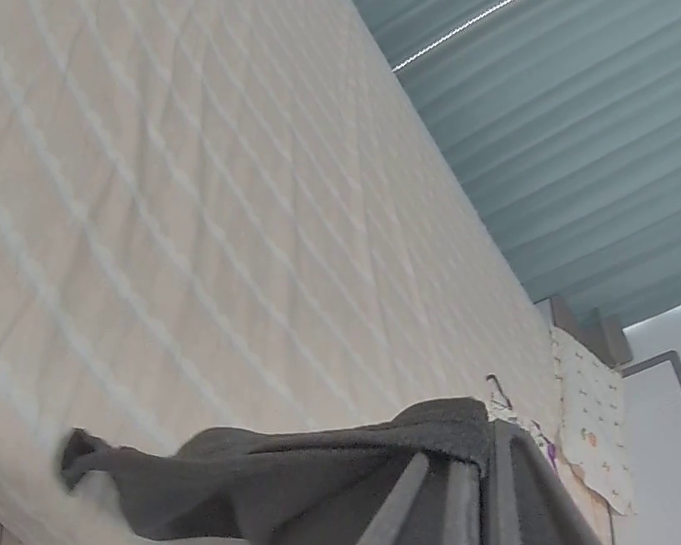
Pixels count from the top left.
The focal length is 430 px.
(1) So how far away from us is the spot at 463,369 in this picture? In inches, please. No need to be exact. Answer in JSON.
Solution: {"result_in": 37}
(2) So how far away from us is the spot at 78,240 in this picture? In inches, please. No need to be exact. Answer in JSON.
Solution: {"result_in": 17}
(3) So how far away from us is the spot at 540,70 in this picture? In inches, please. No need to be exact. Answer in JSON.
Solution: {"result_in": 58}
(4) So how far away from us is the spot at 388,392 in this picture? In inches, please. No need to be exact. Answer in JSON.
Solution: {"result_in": 28}
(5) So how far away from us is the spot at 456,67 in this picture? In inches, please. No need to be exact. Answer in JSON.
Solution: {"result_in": 63}
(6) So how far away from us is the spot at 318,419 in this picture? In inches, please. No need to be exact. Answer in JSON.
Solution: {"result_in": 23}
